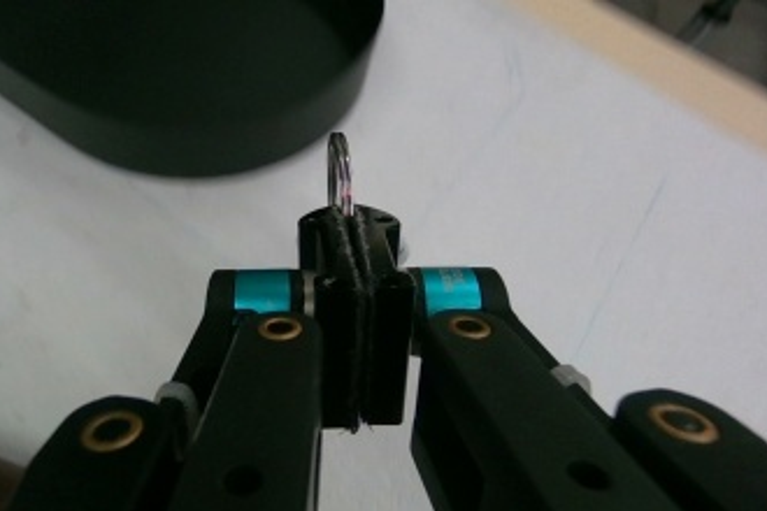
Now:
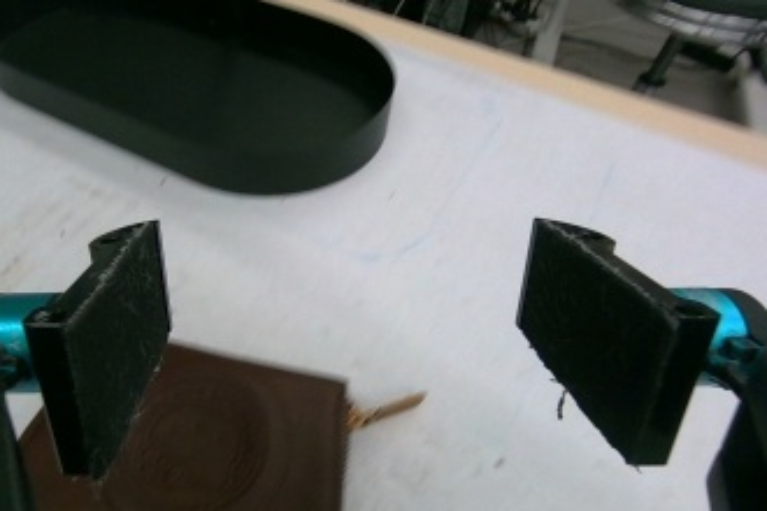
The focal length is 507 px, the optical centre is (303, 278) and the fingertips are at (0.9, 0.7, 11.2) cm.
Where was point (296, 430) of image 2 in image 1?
out of view
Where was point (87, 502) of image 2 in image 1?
out of view
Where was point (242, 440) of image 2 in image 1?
out of view
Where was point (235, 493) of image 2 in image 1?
out of view
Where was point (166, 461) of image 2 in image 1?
out of view
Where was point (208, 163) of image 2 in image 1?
[84, 128]
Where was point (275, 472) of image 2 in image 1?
out of view
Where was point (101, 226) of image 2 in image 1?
out of view
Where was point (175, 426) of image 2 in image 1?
out of view
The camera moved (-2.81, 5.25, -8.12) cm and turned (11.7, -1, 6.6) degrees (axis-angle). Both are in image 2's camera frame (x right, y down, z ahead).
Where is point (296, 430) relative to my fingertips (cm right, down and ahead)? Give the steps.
Same point in image 1: out of view, so can't triangulate
Depth ≈ 17.1 cm
Right of the camera = (x - centre x) × depth / focal length = (296 - 303) × 17.1 / 507 = -0.2 cm
Down from the camera = (y - centre y) × depth / focal length = (430 - 278) × 17.1 / 507 = 5.1 cm
From the fingertips = (right, down, depth) - fingertips = (-0.2, 5.1, 17.1) - (0.9, 0.7, 11.2) = (-1.1, 4.4, 5.9) cm
Would the fingertips close on that exact spot? no
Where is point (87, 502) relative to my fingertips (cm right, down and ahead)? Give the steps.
Same point in image 1: out of view, so can't triangulate
Depth ≈ 16.4 cm
Right of the camera = (x - centre x) × depth / focal length = (87 - 303) × 16.4 / 507 = -7.0 cm
Down from the camera = (y - centre y) × depth / focal length = (502 - 278) × 16.4 / 507 = 7.2 cm
From the fingertips = (right, down, depth) - fingertips = (-7.0, 7.2, 16.4) - (0.9, 0.7, 11.2) = (-7.9, 6.5, 5.2) cm
Would the fingertips close on that exact spot? no
